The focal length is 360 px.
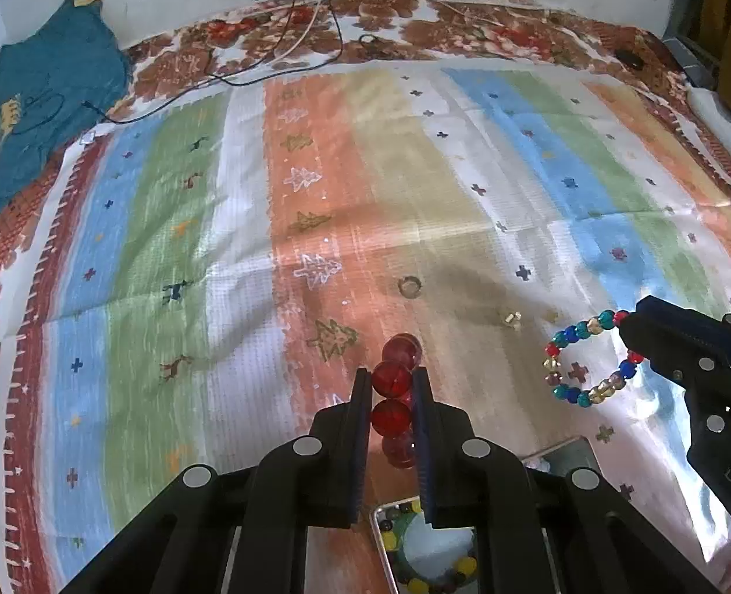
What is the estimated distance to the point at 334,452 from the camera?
77 mm

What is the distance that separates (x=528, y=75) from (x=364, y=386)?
0.73 metres

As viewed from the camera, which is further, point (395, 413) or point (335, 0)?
point (335, 0)

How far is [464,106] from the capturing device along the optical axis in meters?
0.47

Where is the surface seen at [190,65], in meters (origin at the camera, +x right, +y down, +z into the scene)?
(-0.374, -0.475, 0.562)

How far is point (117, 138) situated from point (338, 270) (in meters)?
0.50

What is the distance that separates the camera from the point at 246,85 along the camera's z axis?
0.51 metres

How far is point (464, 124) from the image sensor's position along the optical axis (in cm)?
44.3

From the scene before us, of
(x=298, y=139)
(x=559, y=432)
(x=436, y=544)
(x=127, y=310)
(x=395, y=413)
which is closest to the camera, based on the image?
(x=395, y=413)

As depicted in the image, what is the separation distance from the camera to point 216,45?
59.2 cm

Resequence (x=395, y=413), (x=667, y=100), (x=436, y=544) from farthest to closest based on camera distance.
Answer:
(x=667, y=100) → (x=436, y=544) → (x=395, y=413)

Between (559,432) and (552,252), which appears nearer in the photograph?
(559,432)

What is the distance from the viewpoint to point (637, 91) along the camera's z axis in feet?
1.91

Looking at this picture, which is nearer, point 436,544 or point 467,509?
point 467,509

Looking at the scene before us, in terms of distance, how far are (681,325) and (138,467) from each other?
1.155 feet

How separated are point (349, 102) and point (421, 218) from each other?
249mm

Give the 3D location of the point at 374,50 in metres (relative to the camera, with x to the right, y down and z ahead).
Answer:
(0.010, -0.482, 0.580)

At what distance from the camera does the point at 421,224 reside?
346 millimetres

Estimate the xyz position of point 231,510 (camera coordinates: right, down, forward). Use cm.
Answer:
(-2.9, 4.5, 6.2)

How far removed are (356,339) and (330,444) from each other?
20.9 cm

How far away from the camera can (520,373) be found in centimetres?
26.7

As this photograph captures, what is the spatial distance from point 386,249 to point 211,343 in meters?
0.18

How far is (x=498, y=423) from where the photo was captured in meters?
0.25
